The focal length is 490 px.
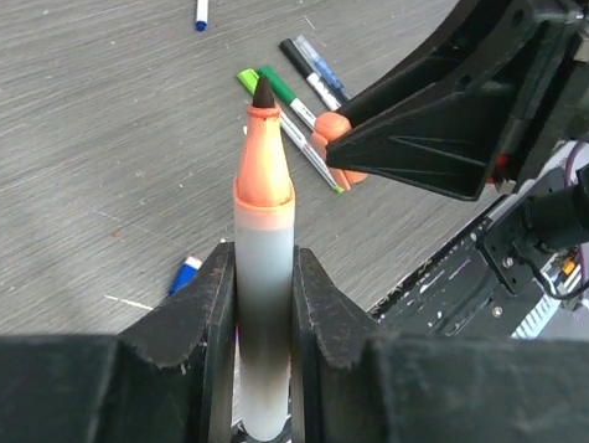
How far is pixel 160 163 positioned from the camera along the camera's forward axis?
1.232 feet

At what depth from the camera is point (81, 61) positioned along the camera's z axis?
36.4cm

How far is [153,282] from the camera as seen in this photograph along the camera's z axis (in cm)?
35.0

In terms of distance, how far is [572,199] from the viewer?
0.511 meters

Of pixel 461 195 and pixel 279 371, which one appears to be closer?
pixel 279 371

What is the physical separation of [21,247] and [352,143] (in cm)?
22.8

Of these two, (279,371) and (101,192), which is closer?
(279,371)

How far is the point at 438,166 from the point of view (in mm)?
253

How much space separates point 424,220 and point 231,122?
0.719ft

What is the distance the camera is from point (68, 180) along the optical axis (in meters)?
0.338

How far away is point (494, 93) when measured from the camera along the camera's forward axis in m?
0.213

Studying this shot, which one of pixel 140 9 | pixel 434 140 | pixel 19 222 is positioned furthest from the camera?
pixel 140 9

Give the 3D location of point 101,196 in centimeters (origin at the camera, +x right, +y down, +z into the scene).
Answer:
(-14.2, -1.8, 34.7)

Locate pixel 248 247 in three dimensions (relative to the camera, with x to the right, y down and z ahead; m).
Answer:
(-0.011, 0.006, 0.112)

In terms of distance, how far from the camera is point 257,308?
0.120 meters

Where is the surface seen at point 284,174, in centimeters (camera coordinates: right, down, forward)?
(-0.2, -1.1, 10.8)

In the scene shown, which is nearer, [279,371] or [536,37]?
[279,371]

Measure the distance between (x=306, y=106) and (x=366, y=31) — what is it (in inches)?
5.46

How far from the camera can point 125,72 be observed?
380 millimetres

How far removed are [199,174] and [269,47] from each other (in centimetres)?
15.5

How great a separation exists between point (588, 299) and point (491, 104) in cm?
47.0

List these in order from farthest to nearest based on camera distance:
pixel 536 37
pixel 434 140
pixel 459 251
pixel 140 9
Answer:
pixel 459 251 → pixel 140 9 → pixel 434 140 → pixel 536 37

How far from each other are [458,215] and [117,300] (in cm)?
35.5
